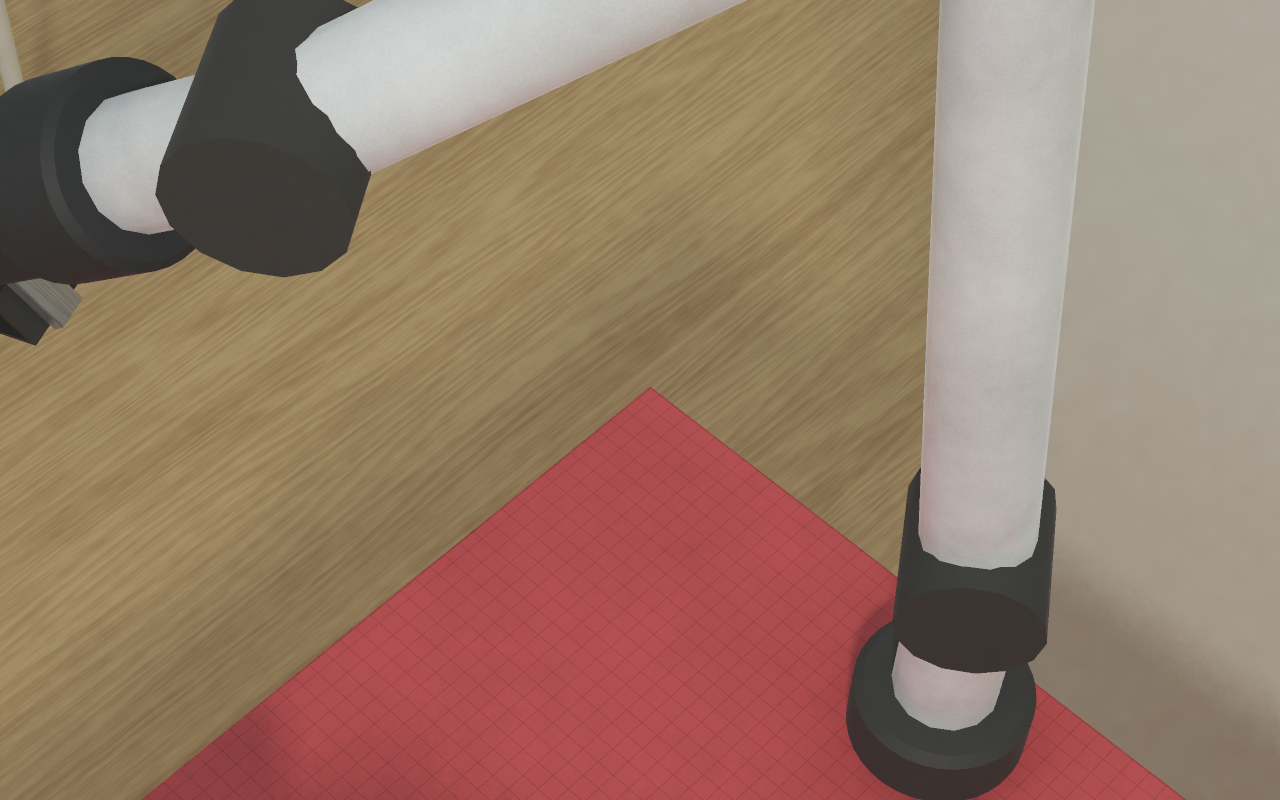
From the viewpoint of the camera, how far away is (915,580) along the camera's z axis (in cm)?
90.7

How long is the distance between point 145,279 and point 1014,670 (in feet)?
4.192

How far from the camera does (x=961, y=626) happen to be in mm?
912

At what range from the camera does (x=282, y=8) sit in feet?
2.310

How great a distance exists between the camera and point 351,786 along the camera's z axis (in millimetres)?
1004

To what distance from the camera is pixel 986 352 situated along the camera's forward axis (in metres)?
0.802

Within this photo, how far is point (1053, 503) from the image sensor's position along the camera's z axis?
936 millimetres

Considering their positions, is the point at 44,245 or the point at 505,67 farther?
the point at 44,245

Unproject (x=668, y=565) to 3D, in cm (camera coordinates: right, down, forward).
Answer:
(1.2, 7.2, 107.4)

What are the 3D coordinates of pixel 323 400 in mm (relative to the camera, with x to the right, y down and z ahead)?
(-263, 0, 2052)

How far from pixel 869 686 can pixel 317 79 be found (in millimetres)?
417

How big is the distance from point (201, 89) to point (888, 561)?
133.6cm

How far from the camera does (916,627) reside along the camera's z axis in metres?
0.918

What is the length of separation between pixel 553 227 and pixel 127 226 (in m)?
1.432

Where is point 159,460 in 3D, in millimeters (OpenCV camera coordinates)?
(-391, 49, 2010)

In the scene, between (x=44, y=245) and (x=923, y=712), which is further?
(x=923, y=712)

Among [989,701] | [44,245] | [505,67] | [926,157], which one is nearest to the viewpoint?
[505,67]

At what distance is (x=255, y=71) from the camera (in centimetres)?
68.8

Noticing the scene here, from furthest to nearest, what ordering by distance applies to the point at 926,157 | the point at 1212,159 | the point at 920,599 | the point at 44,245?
the point at 926,157 > the point at 1212,159 > the point at 920,599 > the point at 44,245

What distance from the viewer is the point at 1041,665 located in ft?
5.155

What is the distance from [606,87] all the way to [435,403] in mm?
397

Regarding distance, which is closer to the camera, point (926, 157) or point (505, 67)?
point (505, 67)

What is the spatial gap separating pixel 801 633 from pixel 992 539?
0.189 m
